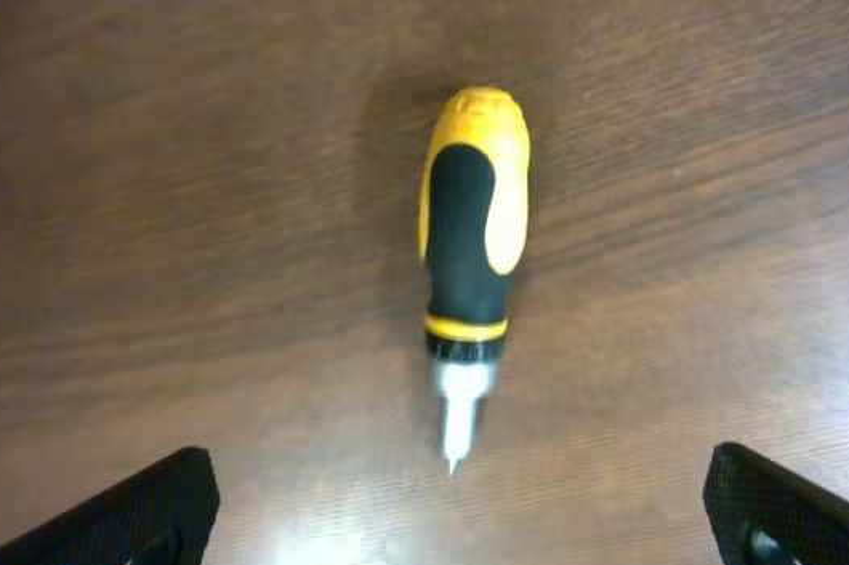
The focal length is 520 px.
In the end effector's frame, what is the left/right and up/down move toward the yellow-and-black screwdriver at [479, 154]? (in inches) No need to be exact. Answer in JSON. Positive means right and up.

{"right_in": 0, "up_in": 2}

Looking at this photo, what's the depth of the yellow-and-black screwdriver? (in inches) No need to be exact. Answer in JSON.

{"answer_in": 5}

